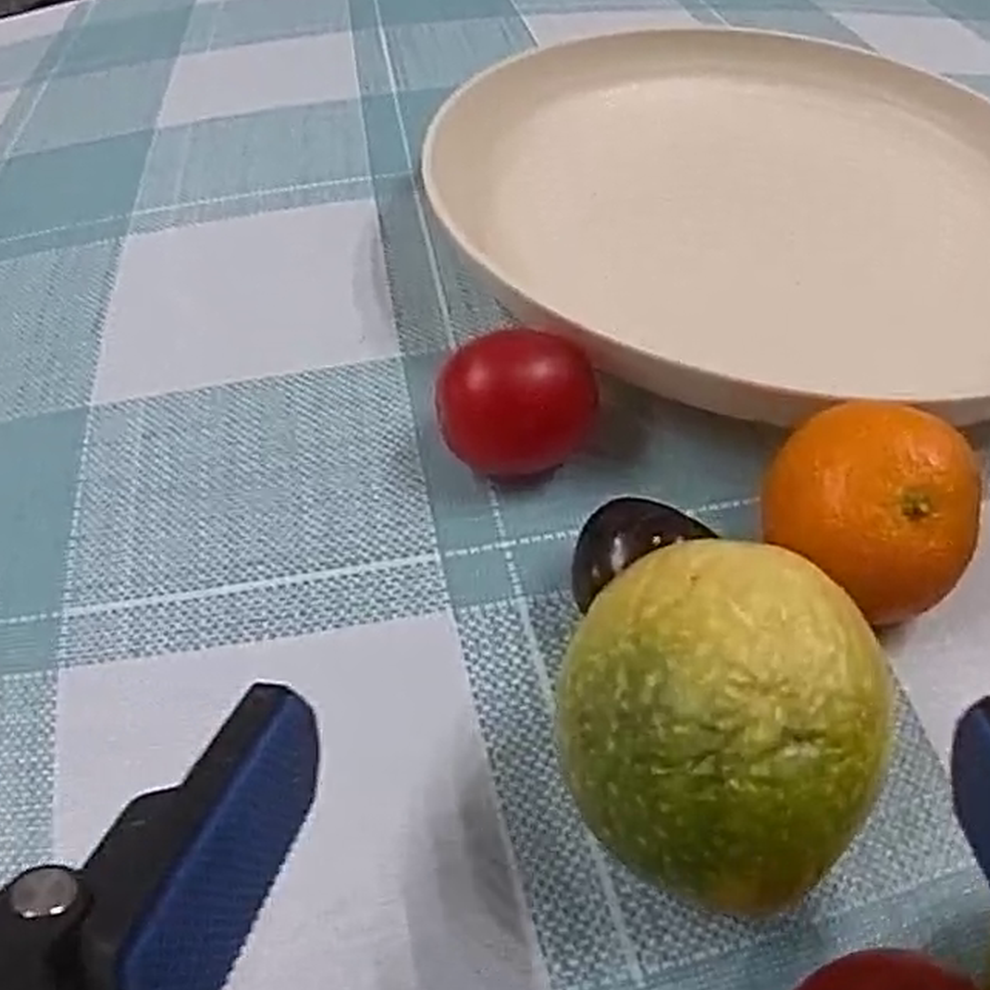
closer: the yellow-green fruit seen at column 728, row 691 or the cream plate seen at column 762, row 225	The yellow-green fruit.
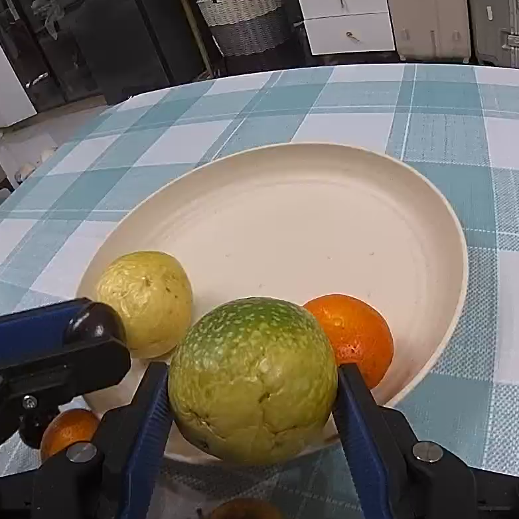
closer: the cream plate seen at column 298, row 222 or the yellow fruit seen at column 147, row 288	The yellow fruit.
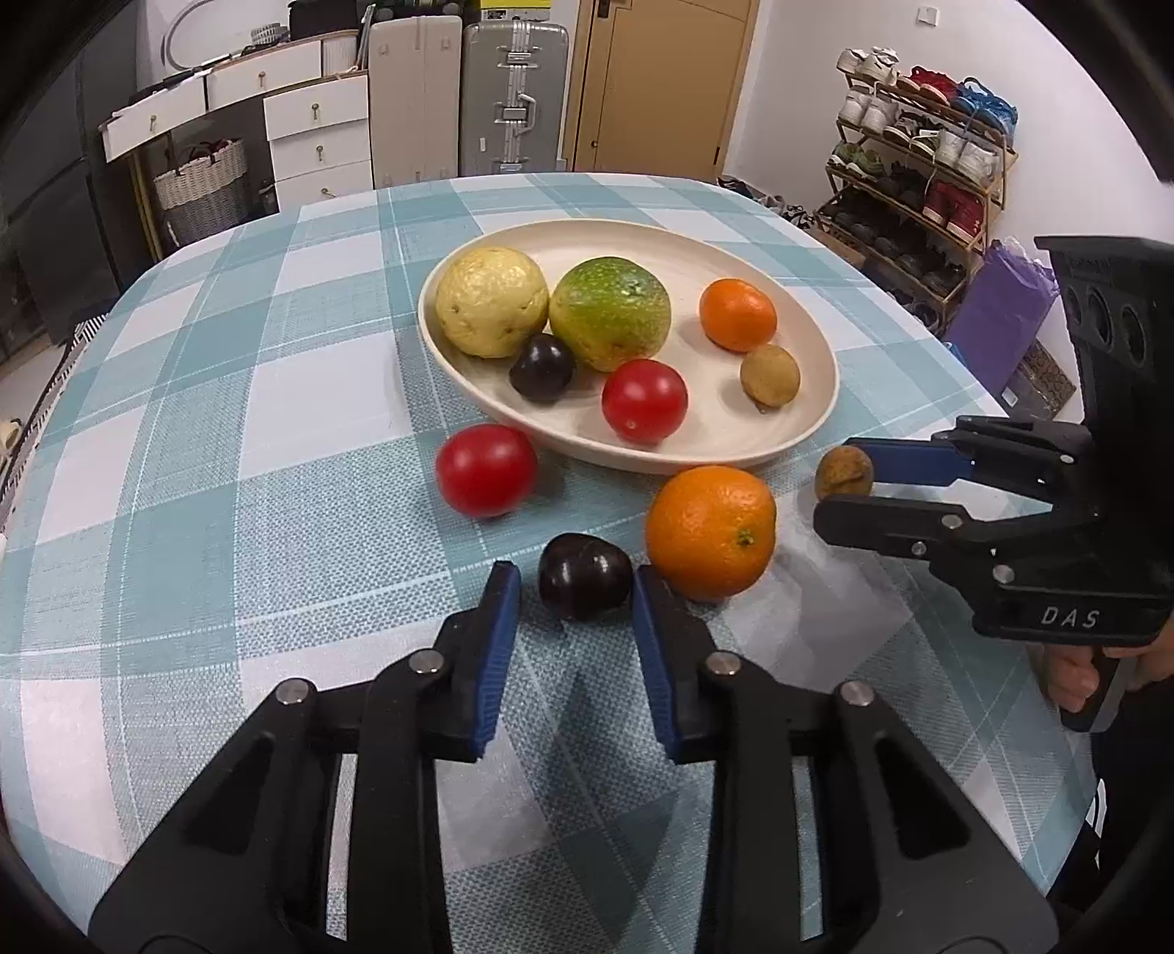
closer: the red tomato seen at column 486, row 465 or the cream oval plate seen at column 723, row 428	The red tomato.
